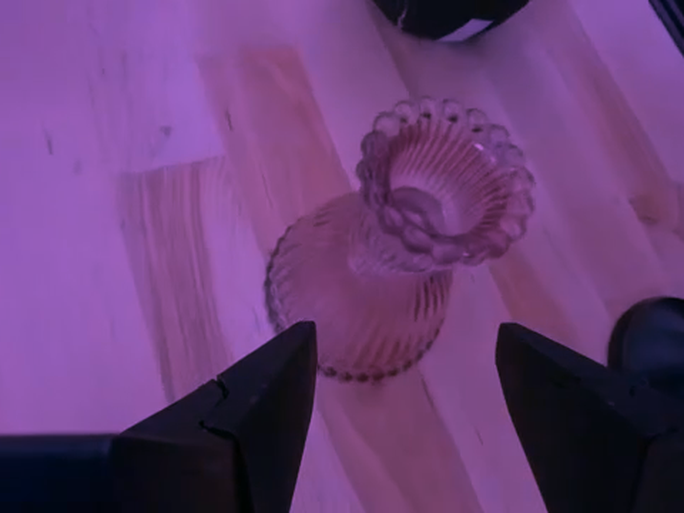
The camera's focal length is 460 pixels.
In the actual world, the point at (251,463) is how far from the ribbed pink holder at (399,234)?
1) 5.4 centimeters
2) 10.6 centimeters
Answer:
1) 5.4 centimeters
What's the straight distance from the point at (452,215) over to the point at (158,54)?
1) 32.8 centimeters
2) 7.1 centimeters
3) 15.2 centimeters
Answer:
3) 15.2 centimeters
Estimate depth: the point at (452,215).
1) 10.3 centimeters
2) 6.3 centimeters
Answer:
1) 10.3 centimeters
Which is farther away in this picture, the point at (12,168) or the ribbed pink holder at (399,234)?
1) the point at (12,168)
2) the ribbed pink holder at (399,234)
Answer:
1) the point at (12,168)
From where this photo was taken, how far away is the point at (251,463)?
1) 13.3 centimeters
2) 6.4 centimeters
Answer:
2) 6.4 centimeters
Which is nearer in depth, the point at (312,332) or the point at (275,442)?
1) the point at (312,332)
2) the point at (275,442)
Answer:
2) the point at (275,442)
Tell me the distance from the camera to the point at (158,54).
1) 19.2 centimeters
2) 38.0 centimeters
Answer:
1) 19.2 centimeters
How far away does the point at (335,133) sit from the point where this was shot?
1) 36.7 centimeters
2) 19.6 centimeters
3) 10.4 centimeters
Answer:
2) 19.6 centimeters
